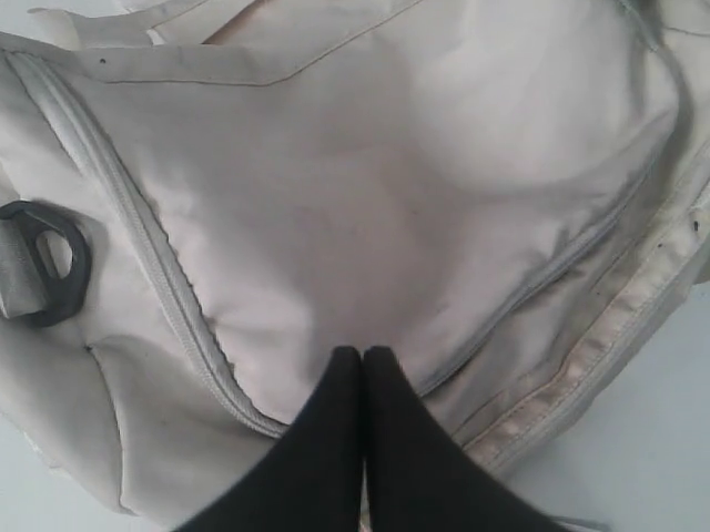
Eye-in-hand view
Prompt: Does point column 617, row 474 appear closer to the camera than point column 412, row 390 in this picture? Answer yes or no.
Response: no

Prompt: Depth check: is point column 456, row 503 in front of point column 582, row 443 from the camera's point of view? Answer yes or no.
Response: yes

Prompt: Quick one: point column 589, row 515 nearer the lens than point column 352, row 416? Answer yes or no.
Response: no

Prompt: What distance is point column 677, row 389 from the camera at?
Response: Point column 677, row 389 sits about 0.373 meters away.

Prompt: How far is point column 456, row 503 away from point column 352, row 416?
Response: Just about 0.026 meters.

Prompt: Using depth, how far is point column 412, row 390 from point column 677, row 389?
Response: My estimate is 0.357 meters.

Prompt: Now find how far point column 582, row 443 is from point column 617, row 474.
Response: Around 0.026 meters, point to point.

